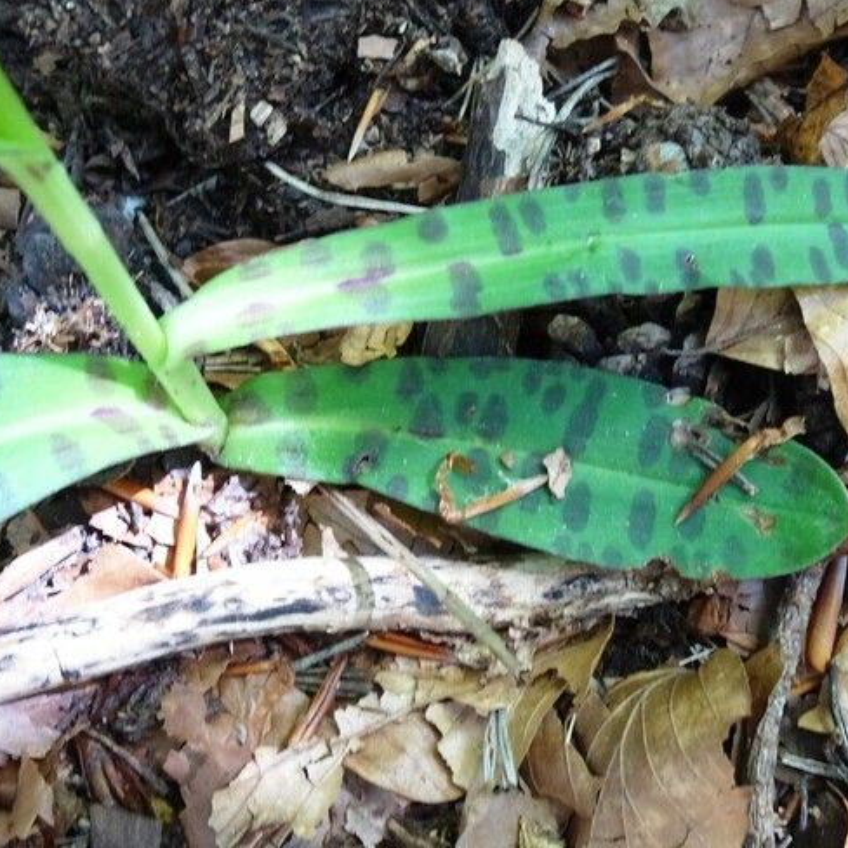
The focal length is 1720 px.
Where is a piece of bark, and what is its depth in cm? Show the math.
Pixel: (499, 176)
Edges: (468, 353), (520, 44)
Size in the image = sqrt((520 - 468)**2 + (353 - 44)**2) = 313 px
Physical size ~ 5.2 cm
Distance from the camera = focal length * physical size / size in the image = 1720 * 5.2 / 313 = 28.6 cm
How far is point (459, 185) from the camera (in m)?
0.29
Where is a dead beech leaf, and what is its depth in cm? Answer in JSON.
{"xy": [770, 21], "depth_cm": 29.8}
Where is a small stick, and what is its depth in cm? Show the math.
Pixel: (428, 579)
Edges: (320, 487), (520, 668)
Size in the image = sqrt((520 - 320)**2 + (668 - 487)**2) = 270 px
Physical size ~ 4.1 cm
Distance from the camera = focal length * physical size / size in the image = 1720 * 4.1 / 270 = 26.1 cm
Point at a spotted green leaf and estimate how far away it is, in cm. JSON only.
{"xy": [511, 449], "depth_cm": 26.5}
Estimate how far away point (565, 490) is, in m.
0.26
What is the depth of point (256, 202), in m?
0.29
